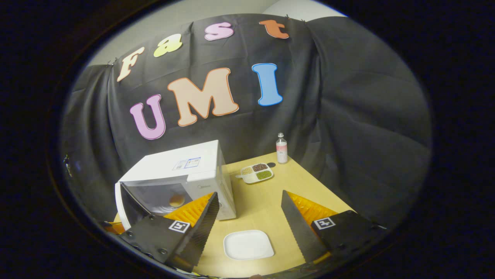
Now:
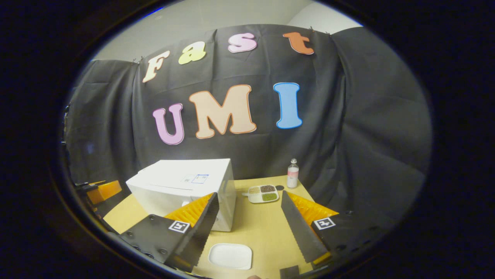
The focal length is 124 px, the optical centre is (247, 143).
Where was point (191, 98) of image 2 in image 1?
[169, 87]
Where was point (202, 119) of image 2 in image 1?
[183, 106]
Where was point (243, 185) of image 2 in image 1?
[234, 168]
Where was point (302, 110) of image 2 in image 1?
[282, 87]
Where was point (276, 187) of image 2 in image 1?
[268, 165]
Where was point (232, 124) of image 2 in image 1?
[215, 106]
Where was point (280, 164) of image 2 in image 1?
[267, 141]
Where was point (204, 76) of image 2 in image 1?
[182, 65]
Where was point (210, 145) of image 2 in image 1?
[194, 131]
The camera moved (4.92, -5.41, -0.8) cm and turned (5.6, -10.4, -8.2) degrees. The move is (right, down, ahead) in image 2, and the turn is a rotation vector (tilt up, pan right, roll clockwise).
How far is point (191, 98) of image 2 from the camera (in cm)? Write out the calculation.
Same point in image 1: (169, 87)
Lens distortion: too large to triangulate
Depth ~ 64.1 cm
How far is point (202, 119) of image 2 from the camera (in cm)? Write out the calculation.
Same point in image 1: (183, 106)
Lens distortion: too large to triangulate
Depth ~ 67.3 cm
